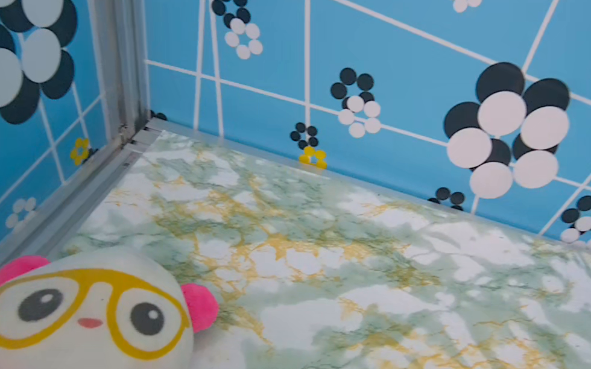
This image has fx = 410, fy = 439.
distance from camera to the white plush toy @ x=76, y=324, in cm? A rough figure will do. 25 centimeters
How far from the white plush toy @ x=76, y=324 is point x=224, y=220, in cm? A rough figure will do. 19 centimeters
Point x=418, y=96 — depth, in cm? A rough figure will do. 47 centimeters
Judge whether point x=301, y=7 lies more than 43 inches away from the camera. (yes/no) no
